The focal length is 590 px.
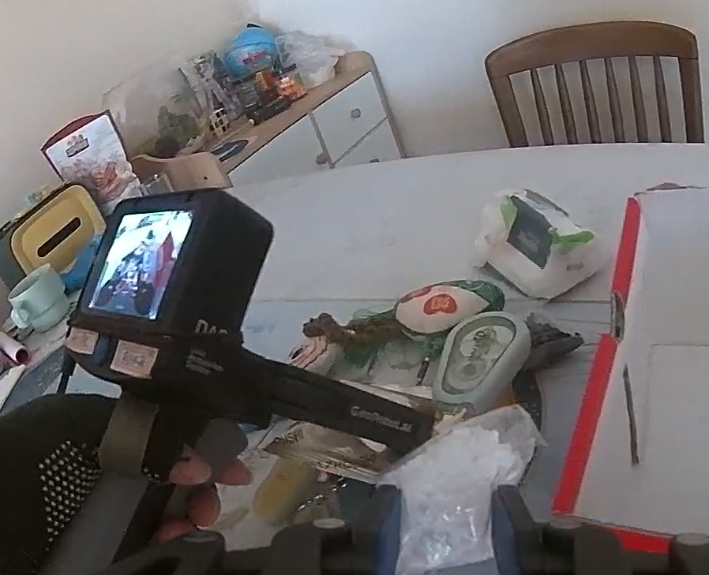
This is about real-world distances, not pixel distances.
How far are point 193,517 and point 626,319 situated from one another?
209 mm

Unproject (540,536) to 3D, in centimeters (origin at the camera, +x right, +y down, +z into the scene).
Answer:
(3.2, 4.4, 9.4)

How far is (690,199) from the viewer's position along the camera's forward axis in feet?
0.91

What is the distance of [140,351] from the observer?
0.20 meters

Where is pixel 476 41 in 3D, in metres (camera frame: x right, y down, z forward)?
(0.262, -0.582, 1.269)

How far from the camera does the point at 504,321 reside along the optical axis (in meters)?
0.35

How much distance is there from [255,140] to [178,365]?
0.99m

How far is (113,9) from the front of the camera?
1.17 metres

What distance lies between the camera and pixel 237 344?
0.716ft

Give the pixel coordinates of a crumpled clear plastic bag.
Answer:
(462, 479)

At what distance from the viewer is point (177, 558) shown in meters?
0.08

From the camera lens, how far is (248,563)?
0.09 m

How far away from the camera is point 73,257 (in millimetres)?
921

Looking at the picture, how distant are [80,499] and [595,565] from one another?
197 mm

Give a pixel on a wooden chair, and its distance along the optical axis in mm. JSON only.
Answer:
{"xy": [596, 83], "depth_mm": 1136}

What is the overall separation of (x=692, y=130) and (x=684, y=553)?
121.3 centimetres

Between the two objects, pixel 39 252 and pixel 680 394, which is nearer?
pixel 680 394

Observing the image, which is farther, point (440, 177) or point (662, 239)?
point (440, 177)

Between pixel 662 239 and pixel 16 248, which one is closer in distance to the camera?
pixel 662 239
